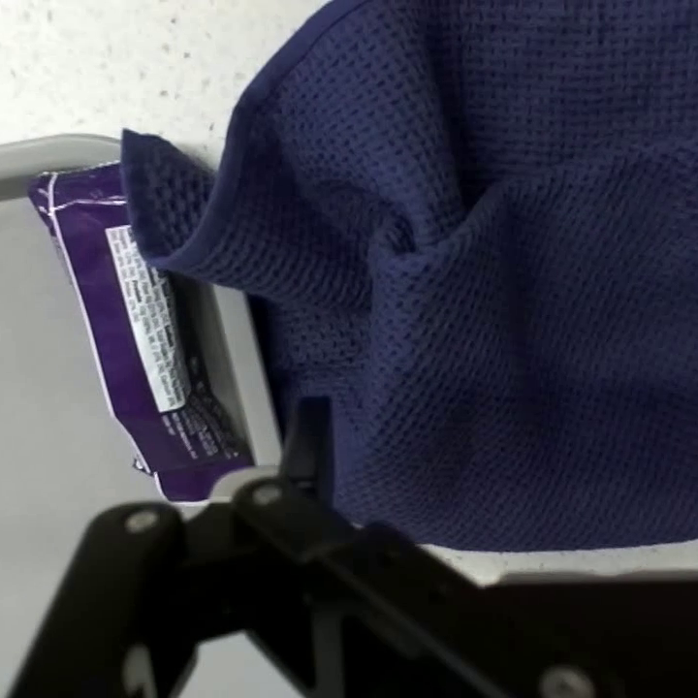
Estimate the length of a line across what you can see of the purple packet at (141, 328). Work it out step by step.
Actual span ≈ 3.5 cm
Edges: (93, 350), (183, 311)
Span in pixels = √((183 - 93)² + (350 - 311)²) = 98 px
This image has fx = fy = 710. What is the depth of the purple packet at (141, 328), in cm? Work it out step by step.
Depth = focal length × actual span / span in pixels = 710 × 3.5 / 98 = 25.4 cm
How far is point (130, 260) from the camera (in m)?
0.251
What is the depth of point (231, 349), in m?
0.276
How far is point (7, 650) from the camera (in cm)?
35.4
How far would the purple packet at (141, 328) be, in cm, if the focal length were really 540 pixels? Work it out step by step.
Depth = focal length × actual span / span in pixels = 540 × 3.5 / 98 = 19.3 cm
